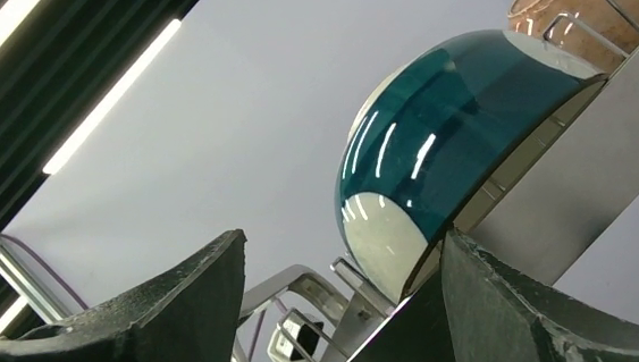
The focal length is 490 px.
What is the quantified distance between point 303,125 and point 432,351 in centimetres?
74.8

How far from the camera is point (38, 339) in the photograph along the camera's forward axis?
0.233 feet

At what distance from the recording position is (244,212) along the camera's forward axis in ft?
2.94

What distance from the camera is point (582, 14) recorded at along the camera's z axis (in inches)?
11.62

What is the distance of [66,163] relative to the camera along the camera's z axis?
0.97 m

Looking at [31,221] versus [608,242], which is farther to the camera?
[31,221]

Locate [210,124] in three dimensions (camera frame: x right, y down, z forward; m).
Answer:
(-0.199, -0.104, 0.915)

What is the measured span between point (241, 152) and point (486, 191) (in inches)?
30.55

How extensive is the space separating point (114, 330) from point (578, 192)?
0.440 feet

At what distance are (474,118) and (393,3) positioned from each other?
785 millimetres

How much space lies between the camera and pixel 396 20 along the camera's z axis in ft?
2.82

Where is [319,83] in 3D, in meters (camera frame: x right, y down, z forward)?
(0.001, -0.174, 0.881)

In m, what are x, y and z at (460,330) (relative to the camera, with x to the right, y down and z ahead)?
(0.035, 0.037, 0.118)

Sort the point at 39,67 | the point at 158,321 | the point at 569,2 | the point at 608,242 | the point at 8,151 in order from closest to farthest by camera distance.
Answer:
the point at 158,321, the point at 569,2, the point at 608,242, the point at 39,67, the point at 8,151

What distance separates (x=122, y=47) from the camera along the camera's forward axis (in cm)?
265.2

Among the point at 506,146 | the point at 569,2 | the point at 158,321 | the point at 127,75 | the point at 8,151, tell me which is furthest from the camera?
the point at 127,75

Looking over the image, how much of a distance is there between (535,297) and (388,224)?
67 mm

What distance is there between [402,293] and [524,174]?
0.06 metres

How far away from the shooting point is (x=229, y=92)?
91.0 centimetres

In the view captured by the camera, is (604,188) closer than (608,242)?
Yes

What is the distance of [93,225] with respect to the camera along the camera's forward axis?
0.95m

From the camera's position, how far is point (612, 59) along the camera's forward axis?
0.945 ft

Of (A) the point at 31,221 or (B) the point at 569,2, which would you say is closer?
(B) the point at 569,2
